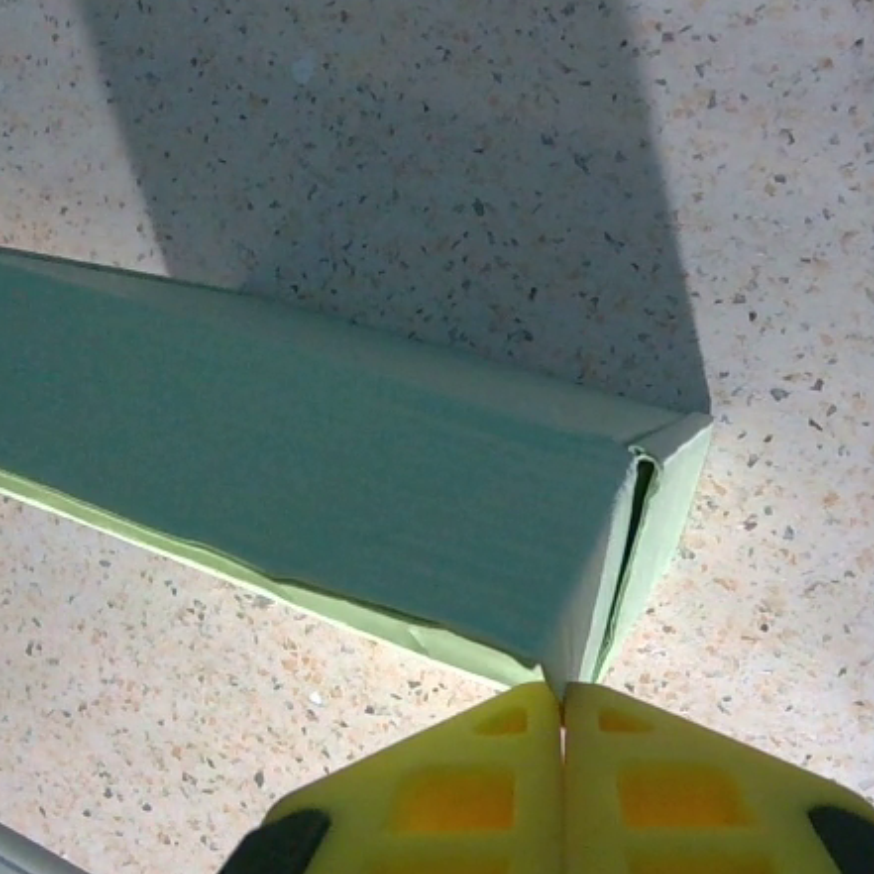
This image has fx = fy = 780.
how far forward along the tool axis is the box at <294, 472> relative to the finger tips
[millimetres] ~41 mm.
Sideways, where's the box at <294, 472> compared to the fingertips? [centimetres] Left 4.3 cm.
